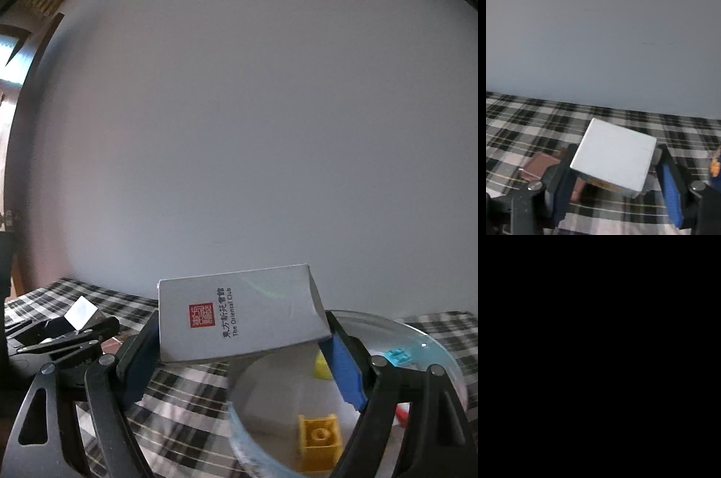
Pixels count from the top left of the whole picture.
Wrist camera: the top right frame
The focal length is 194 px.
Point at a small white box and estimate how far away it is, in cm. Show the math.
Pixel: (615, 158)
Edges: (578, 146), (649, 169)
Apparent size = sqrt((649 - 578)**2 + (169 - 146)**2) = 75 px
Actual size ~ 3.8 cm
Depth = focal length * actual size / apparent size = 194 * 3.8 / 75 = 9.8 cm
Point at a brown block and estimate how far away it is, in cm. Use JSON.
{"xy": [538, 166], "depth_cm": 20.1}
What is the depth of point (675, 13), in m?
0.32
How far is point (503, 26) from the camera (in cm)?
33.2
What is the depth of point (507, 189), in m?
0.18
